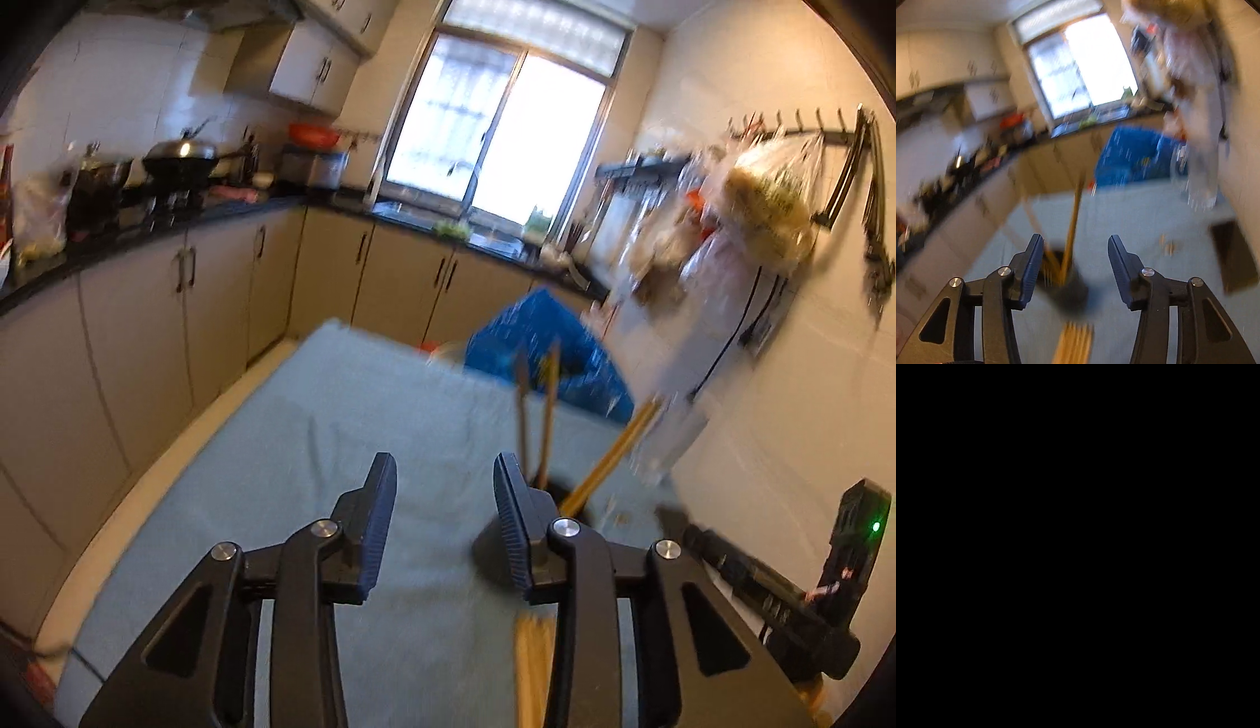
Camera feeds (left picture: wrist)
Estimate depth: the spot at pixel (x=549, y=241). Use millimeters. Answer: ~1862mm.
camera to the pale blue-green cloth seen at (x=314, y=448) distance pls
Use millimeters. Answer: ~357mm.
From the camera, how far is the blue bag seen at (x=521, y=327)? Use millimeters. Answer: ~820mm.
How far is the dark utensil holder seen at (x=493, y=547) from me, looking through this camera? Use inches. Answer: ~11.0in.
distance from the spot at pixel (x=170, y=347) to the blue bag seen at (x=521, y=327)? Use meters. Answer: ~1.057m.
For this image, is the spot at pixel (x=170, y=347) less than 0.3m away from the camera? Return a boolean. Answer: False
